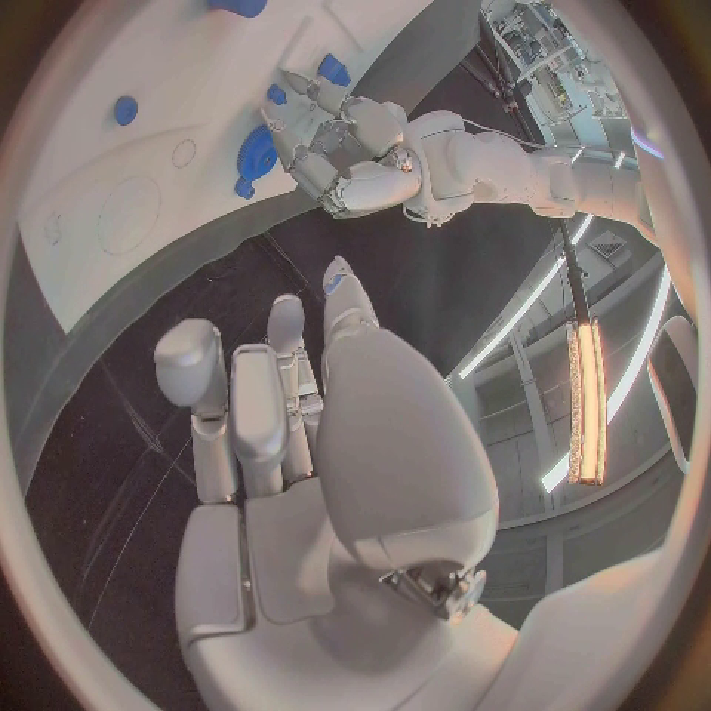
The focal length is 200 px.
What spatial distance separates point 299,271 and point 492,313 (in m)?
1.097

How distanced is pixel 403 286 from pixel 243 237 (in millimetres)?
810

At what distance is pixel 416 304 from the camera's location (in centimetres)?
101.9

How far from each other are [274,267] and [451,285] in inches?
34.55

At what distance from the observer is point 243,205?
0.241 meters

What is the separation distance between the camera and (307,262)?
3.023ft

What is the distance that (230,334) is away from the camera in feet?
2.331

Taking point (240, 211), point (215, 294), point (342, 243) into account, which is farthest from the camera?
point (342, 243)

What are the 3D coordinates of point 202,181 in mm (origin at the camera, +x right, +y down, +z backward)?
(-151, -144, -144)

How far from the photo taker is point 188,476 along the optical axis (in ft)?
1.709

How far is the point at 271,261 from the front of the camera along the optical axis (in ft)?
2.782

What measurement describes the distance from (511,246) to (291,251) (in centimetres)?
113.6

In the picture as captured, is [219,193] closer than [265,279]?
Yes

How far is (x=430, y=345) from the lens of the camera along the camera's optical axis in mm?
1154

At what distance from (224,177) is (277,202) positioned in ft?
0.580

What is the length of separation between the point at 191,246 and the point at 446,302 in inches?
42.75

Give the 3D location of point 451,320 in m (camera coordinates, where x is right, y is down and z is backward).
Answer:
(0.582, -0.154, -1.045)

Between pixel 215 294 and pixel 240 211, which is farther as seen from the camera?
pixel 215 294

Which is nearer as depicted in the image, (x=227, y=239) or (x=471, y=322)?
(x=227, y=239)

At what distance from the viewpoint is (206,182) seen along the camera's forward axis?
0.496 feet

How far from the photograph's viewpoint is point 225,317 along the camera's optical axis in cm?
69.5

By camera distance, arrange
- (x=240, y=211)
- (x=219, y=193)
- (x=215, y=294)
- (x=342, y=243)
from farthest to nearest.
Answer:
(x=342, y=243), (x=215, y=294), (x=240, y=211), (x=219, y=193)

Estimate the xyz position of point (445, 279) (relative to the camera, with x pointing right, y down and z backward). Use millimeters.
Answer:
(492, -307, -924)
